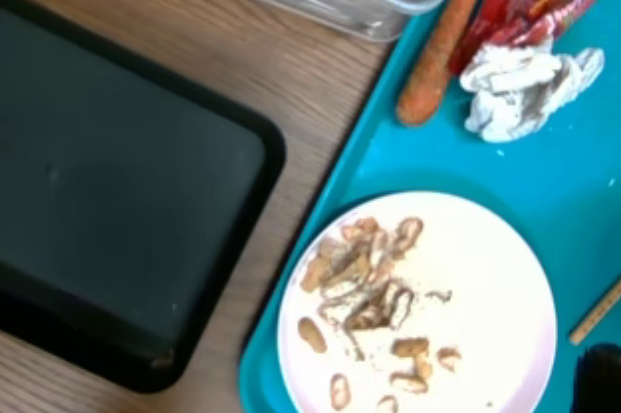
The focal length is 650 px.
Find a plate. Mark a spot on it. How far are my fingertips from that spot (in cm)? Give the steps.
Where the fingertips would meet: at (262, 368), depth ≈ 9.5 cm
Plate: at (473, 259), depth ≈ 43.4 cm
Ahead = object depth - fingertip depth = 43.4 - 9.5 = 33.9 cm
Right of the fingertips ≈ 13.8 cm
Down from the fingertips ≈ 4.6 cm
Straight-line distance = √(ahead² + right² + down²) = √(33.9² + 13.8² + 4.6²) = 36.9 cm
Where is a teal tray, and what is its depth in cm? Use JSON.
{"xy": [592, 181], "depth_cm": 45.3}
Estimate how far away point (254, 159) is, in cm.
43.4
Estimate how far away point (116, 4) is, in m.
0.432
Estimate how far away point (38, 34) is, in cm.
42.4
